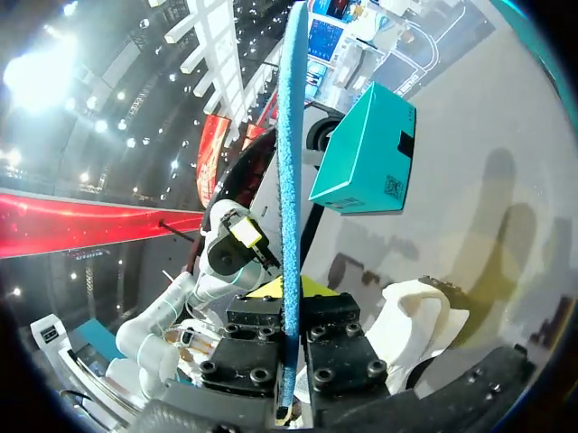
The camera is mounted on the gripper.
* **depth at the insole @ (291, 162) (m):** 0.06
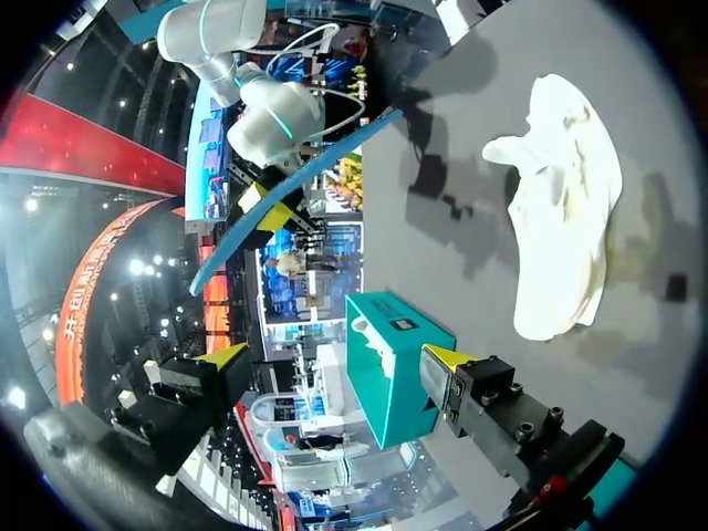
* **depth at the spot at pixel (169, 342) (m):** 4.52
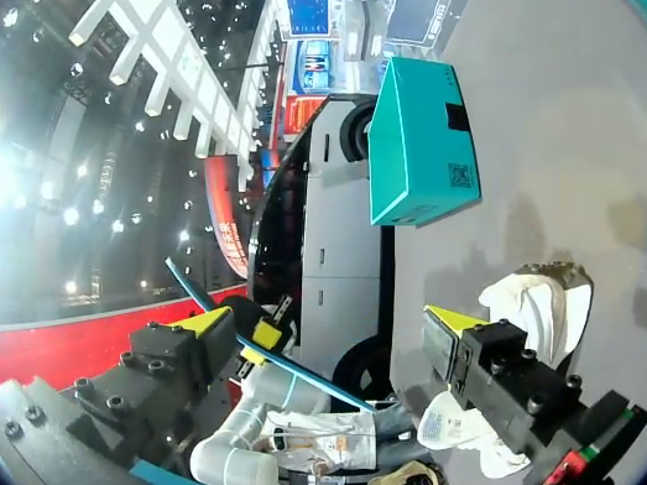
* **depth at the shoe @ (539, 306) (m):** 0.17
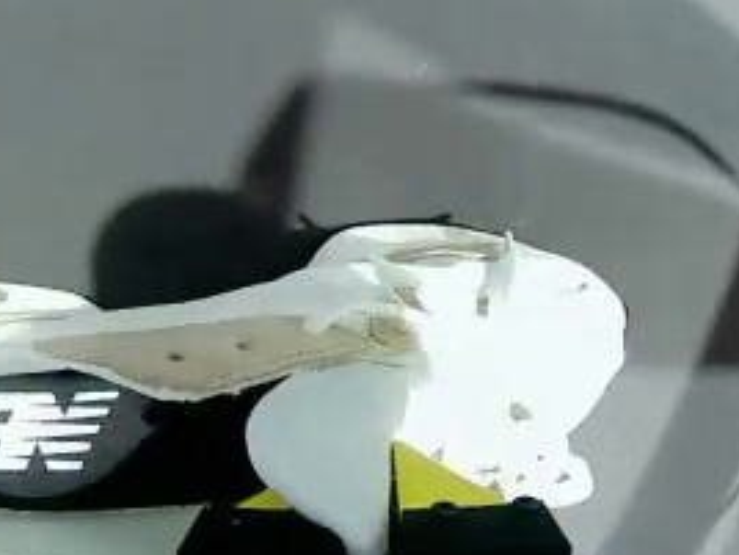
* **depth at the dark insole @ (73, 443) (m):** 0.17
